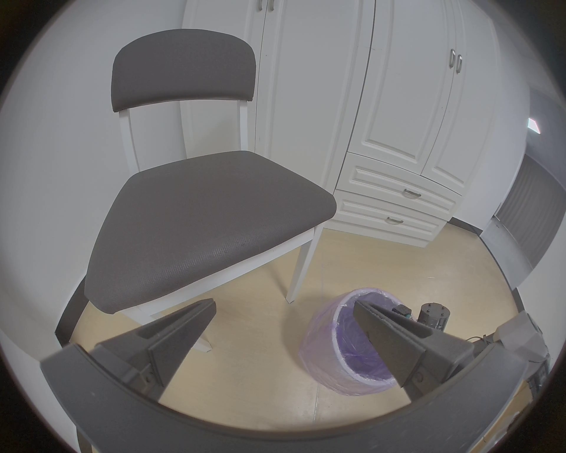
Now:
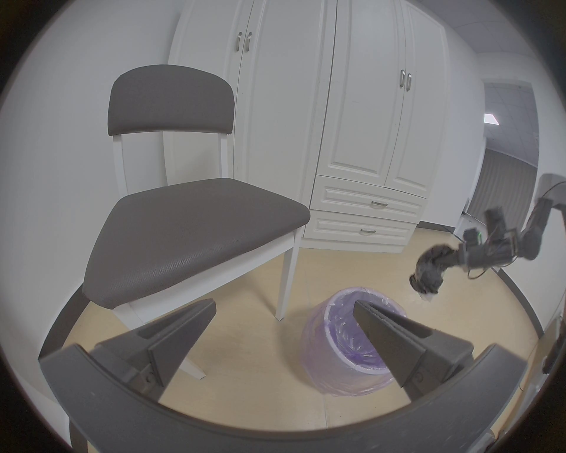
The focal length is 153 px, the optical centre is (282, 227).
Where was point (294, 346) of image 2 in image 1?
[299, 331]
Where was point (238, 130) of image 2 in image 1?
[260, 97]
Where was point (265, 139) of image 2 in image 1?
[292, 107]
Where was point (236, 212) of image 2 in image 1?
[249, 200]
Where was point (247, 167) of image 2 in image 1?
[270, 138]
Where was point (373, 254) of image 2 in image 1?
[396, 244]
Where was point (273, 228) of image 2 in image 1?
[289, 226]
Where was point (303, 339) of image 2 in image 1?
[309, 330]
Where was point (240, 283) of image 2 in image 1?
hidden
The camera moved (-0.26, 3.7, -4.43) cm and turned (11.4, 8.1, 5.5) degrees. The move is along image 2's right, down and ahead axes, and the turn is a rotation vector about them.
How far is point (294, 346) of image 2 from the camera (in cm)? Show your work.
Match in image 1: (299, 331)
Lens distortion: too large to triangulate
Depth by eye ~ 43.1 cm
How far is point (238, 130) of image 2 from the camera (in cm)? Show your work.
Match in image 1: (260, 97)
Lens distortion: too large to triangulate
Depth by eye ~ 60.7 cm
